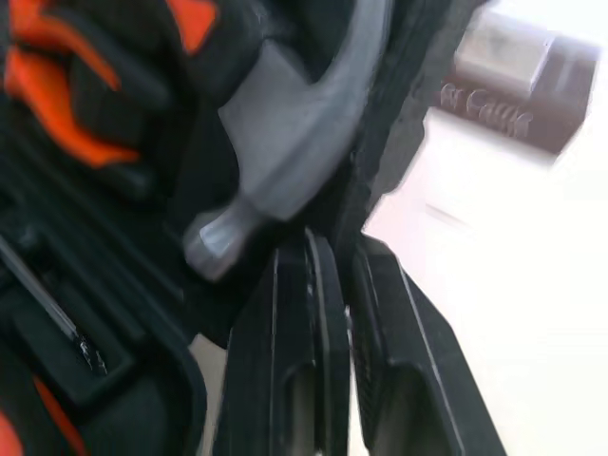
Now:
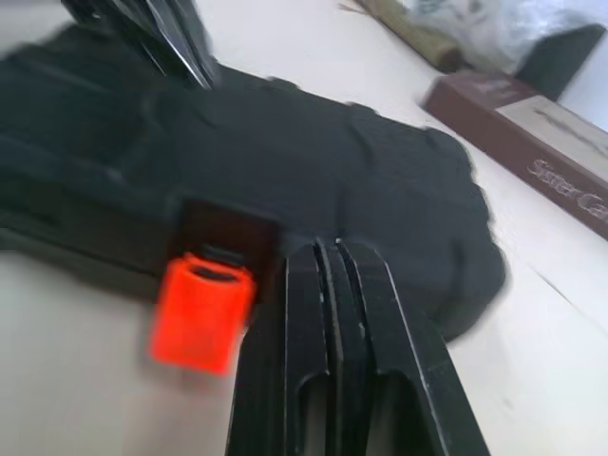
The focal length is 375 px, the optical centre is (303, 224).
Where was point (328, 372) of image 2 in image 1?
on the gripper
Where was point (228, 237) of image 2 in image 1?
out of view
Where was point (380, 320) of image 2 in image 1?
on the gripper
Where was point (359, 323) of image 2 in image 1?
on the gripper
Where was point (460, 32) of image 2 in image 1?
out of view
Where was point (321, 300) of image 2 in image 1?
on the gripper
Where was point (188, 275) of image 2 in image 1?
out of view
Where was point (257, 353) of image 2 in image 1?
on the gripper
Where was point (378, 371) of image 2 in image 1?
on the gripper
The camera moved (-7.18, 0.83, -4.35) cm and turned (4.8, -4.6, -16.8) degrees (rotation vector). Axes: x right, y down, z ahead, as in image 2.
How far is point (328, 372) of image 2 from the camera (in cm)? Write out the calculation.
Same point in image 1: it moves with the camera, so can't triangulate
Estimated depth: about 5.5 cm
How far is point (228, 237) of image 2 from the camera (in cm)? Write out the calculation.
Same point in image 1: out of view, so can't triangulate
Estimated depth: about 12.7 cm
